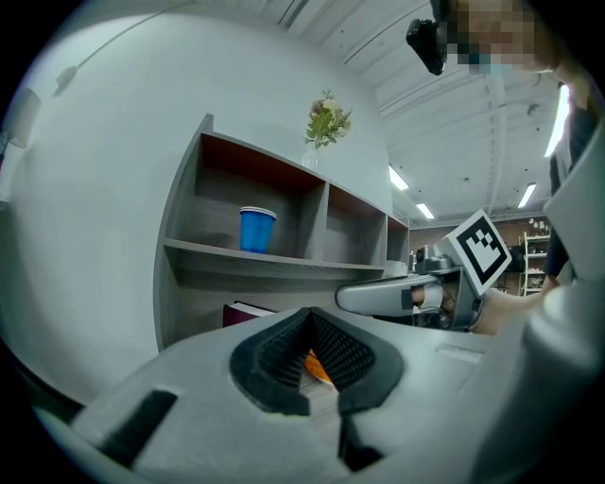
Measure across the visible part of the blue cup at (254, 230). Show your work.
Actual span ≈ 5.6 cm
Endpoints: (241, 230), (270, 230)
Apparent span = 270 - 241 = 29 px
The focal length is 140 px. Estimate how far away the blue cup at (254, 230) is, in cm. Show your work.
Distance from the camera = focal length × actual span / apparent span = 140 × 5.6 / 29 = 27.0 cm
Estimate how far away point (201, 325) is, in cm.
28.2
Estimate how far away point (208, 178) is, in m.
0.309
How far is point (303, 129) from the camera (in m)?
0.483
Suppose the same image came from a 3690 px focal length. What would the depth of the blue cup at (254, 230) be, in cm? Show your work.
Distance from the camera = focal length × actual span / apparent span = 3690 × 5.6 / 29 = 712.6 cm
